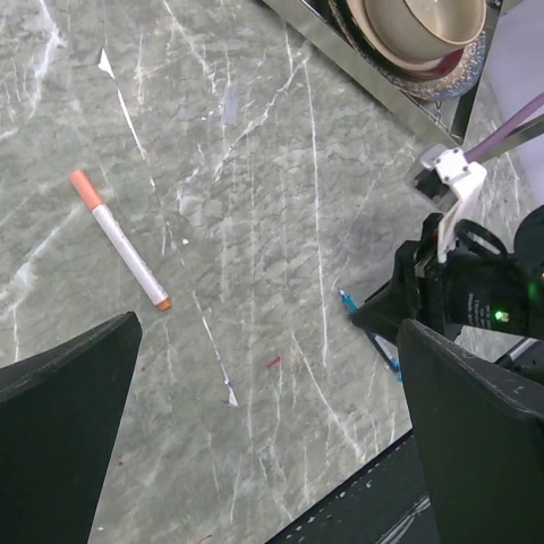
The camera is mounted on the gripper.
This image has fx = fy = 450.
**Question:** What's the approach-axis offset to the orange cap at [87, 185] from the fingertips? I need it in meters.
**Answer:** approximately 0.182 m

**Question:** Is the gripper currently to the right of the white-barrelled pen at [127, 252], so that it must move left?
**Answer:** yep

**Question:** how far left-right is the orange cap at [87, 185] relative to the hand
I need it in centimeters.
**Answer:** left: 14.7 cm

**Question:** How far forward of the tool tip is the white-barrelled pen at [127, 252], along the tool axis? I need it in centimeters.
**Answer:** approximately 14.7 cm

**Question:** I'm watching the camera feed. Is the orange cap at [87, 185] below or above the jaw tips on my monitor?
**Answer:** above

